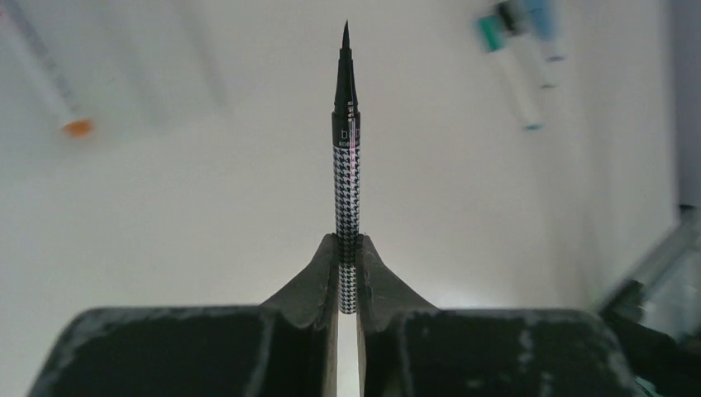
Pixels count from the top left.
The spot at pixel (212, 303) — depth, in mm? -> 234 millimeters.
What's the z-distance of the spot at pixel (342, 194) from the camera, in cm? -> 12.8 centimeters from the camera.
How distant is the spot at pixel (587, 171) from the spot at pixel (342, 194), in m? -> approx 0.415 meters
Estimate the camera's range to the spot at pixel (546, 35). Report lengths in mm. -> The depth is 346 millimeters.
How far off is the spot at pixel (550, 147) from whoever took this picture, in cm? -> Close to 38.5 centimeters.
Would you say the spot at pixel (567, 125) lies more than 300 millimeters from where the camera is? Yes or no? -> Yes
